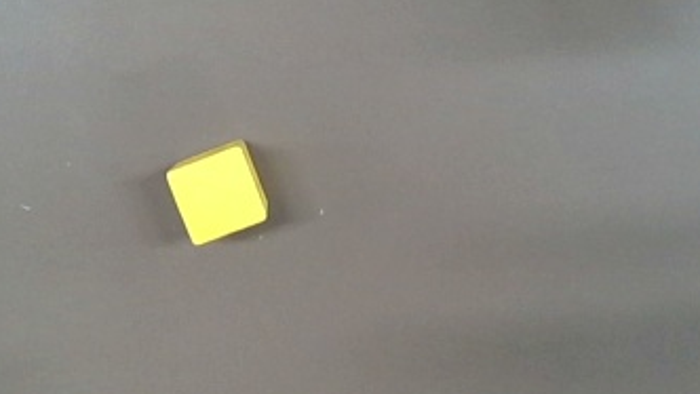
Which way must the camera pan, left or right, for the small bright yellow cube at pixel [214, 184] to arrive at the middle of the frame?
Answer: left
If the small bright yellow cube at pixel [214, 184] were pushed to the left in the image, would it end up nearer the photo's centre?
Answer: no
